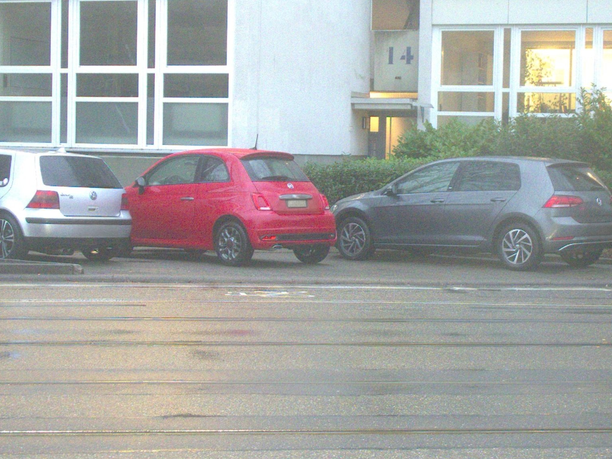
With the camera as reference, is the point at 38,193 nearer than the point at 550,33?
Yes

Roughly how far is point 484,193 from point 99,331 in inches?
324

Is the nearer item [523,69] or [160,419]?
[160,419]

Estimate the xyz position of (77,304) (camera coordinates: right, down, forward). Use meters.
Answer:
(-2.11, 0.69, 12.69)

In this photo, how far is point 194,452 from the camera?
22.0ft

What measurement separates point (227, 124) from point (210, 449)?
19.0 meters

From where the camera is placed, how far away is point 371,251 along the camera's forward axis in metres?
18.9

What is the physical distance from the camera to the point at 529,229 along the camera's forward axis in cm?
1732

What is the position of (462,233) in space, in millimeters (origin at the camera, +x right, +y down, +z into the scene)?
(2050, 58, 17990)

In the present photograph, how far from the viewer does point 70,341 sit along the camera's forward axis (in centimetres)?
1029

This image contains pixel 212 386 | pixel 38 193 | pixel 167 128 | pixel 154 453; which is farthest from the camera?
pixel 167 128

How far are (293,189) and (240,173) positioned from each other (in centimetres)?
70

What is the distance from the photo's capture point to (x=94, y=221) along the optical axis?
16644mm

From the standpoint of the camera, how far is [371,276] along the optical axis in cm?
1656

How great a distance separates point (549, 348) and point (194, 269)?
286 inches

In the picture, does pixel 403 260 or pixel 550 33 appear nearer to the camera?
pixel 403 260

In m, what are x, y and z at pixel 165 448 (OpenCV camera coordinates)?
(-0.69, 1.07, 6.75)

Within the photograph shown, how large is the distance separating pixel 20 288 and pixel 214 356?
17.6 ft

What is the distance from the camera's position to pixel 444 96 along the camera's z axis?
31.0 m

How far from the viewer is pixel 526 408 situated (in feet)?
26.1

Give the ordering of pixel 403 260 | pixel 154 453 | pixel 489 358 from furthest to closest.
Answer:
pixel 403 260, pixel 489 358, pixel 154 453

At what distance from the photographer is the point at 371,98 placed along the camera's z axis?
1218 inches

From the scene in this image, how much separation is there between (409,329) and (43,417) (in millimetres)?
4507
